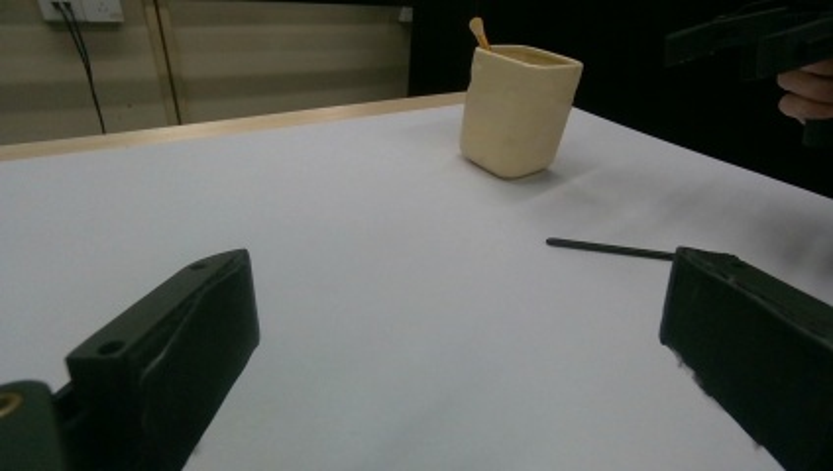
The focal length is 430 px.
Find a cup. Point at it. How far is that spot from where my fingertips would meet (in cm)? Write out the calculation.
Where the fingertips would meet: pixel (452, 263), depth ≈ 11.4 cm
Cup: pixel (525, 77), depth ≈ 36.4 cm
Forward = object depth - fingertip depth = 36.4 - 11.4 = 25.0 cm
Right of the fingertips ≈ 8.4 cm
Down from the fingertips ≈ -14.3 cm
Distance = √(forward² + right² + down²) = √(25.0² + 8.4² + (-14.3)²) = 30.0 cm
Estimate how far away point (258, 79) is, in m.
1.472
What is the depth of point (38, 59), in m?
1.086
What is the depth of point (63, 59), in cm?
111.7
